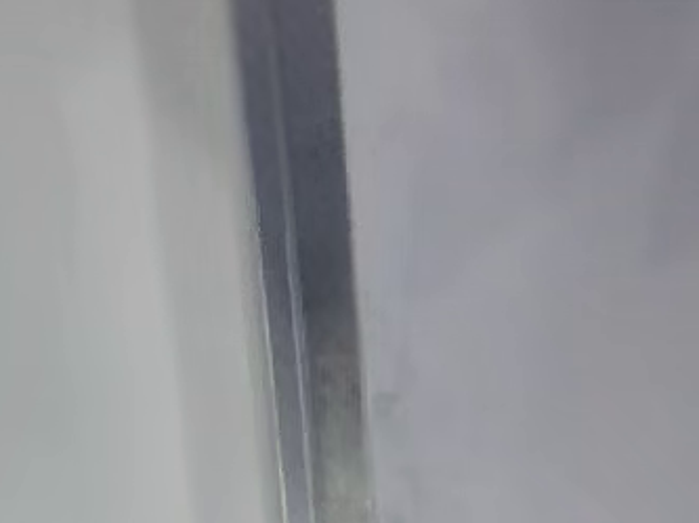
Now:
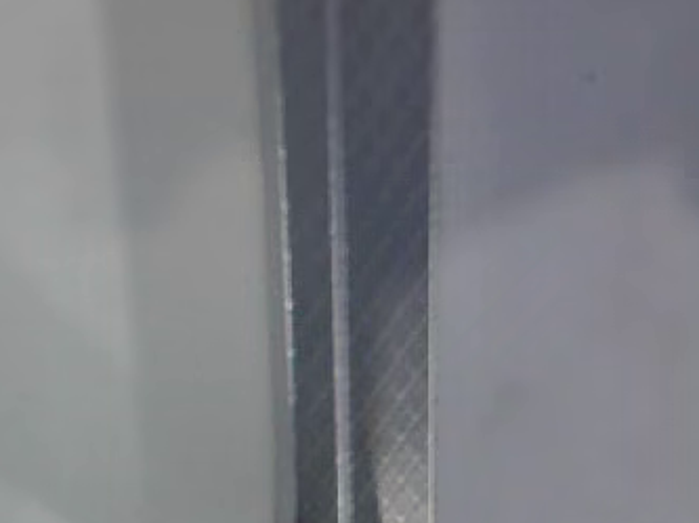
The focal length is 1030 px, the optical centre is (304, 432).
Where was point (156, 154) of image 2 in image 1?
[156, 17]
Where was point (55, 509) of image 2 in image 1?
[94, 271]
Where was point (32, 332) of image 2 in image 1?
[76, 142]
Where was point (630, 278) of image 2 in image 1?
[479, 88]
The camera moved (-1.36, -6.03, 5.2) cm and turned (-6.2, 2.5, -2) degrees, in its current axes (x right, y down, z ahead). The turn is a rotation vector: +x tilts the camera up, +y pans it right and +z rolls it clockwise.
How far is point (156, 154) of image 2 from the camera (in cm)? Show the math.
Same point in image 1: (156, 17)
Lens distortion: small
Corrected for the turn = (156, 17) rotated by (6.2, -2.5, 2) degrees = (118, -129)
Parallax in y = -129 - 154 = -283 px
Pixels from centre = -129 - 432 = -561 px
Depth = (focal length · move down - pixels from centre · move ahead) / parallax = (1030 · (-6.03) - (-561) · 5.2) / (-283) = (-6210.9 - (-2917.2)) / (-283) = -3293.7 / (-283) = 11.6 cm
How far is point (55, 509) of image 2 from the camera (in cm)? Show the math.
Same point in image 1: (94, 271)
Lens distortion: small
Corrected for the turn = (94, 271) rotated by (6.2, -2.5, 2) degrees = (49, 144)
Parallax in y = 144 - 509 = -365 px
Pixels from centre = 144 - 432 = -288 px
Depth = (focal length · move down - pixels from centre · move ahead) / parallax = (1030 · (-6.03) - (-288) · 5.2) / (-365) = (-6210.9 - (-1497.6)) / (-365) = -4713.3 / (-365) = 12.9 cm
